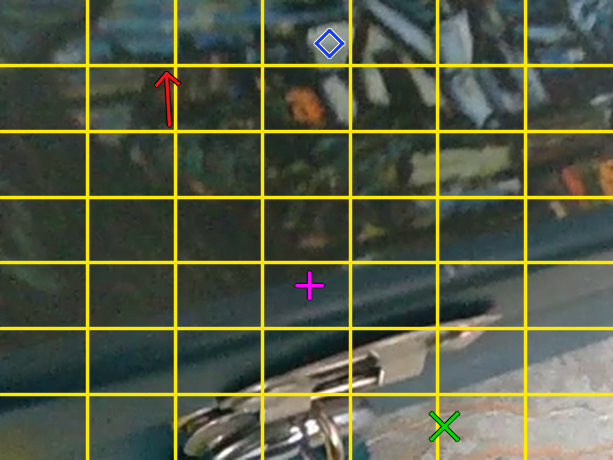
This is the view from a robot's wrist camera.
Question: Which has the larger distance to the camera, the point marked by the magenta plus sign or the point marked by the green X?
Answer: The point marked by the green X.

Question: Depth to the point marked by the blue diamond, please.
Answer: 6.2 centimeters.

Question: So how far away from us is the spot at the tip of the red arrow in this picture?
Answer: 5.8 centimeters.

